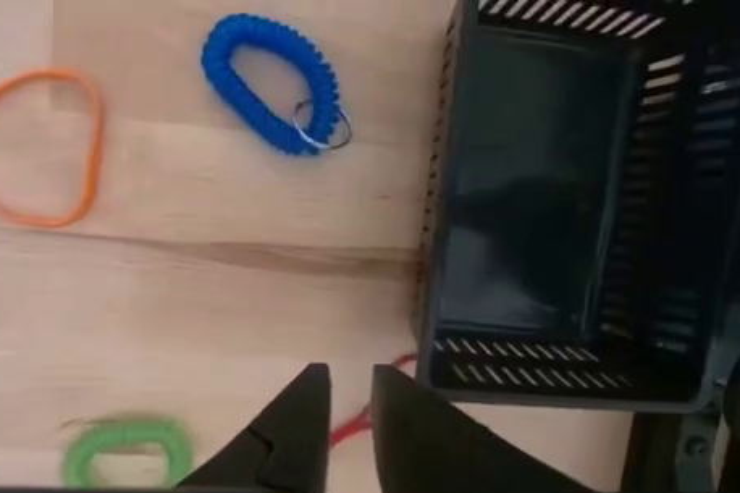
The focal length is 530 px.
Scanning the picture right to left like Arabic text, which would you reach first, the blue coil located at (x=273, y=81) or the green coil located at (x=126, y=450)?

the blue coil

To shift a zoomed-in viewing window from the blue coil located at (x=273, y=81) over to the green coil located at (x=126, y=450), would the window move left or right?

left

